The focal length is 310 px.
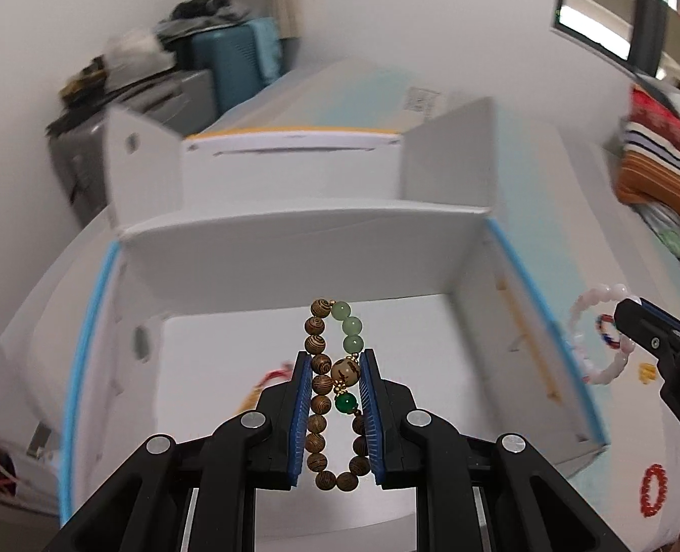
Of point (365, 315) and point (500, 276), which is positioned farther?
point (365, 315)

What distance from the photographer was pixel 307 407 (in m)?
0.09

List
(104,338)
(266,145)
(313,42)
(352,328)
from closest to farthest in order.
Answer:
(352,328), (104,338), (266,145), (313,42)

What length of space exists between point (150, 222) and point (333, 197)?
11.52 inches

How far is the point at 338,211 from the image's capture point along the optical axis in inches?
9.58

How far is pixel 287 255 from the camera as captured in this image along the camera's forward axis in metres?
0.27

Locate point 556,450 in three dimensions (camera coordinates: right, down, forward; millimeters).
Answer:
(171, 133, 169)

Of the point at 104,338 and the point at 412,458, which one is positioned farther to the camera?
the point at 104,338

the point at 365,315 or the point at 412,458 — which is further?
the point at 365,315

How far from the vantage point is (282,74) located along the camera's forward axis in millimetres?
1026

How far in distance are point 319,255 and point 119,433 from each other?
0.22 m

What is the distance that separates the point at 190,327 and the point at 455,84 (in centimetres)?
119.6

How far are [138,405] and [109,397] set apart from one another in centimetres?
4.8

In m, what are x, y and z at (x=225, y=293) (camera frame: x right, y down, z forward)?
(-0.111, 0.016, 0.287)

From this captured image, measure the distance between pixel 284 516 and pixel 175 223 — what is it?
0.816 feet

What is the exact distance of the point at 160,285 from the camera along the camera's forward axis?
0.26 m

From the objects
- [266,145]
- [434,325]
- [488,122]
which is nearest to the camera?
[488,122]

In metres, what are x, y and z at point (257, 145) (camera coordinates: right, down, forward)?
(-0.120, -0.193, 0.419)

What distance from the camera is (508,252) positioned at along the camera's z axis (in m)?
0.24

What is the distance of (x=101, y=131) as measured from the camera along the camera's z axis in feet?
1.44

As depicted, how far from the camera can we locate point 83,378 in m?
0.14

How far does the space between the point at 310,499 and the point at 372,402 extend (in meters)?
0.18

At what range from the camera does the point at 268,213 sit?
0.23 m
